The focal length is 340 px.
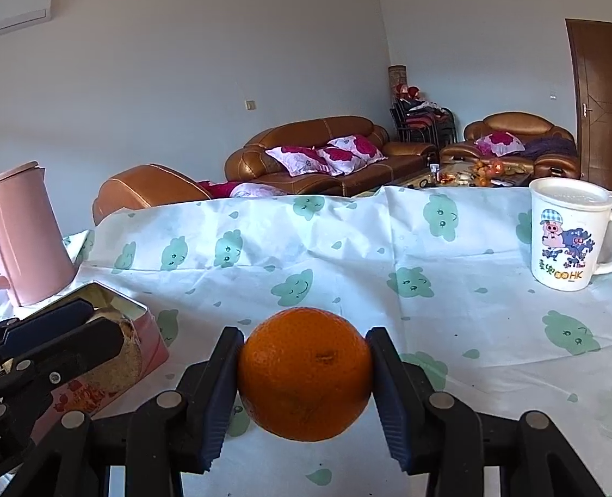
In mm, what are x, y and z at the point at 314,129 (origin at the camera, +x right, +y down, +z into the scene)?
(82, -1165, 3138)

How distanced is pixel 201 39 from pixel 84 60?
1.05m

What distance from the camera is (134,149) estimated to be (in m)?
2.25

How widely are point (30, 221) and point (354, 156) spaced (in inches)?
111.13

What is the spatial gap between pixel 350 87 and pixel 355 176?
1.75 metres

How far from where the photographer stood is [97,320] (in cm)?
12.0

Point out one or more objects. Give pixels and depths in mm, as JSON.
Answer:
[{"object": "pink kettle", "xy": [17, 237], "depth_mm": 374}, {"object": "white cartoon mug", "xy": [570, 234], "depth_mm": 237}]

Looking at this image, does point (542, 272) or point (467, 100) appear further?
point (467, 100)

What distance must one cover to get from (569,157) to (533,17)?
1.88m

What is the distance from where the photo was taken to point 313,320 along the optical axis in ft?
0.35

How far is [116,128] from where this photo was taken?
2111mm

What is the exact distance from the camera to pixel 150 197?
1295mm

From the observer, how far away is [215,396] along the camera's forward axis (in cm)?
8.0

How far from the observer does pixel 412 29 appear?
148.32 inches

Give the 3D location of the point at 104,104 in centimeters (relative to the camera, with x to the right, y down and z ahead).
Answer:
(-150.5, -108.2, 200.5)

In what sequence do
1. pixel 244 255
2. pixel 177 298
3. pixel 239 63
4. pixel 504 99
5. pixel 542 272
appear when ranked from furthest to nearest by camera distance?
pixel 504 99, pixel 239 63, pixel 244 255, pixel 177 298, pixel 542 272

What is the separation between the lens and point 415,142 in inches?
149.46

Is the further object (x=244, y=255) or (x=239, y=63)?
(x=239, y=63)
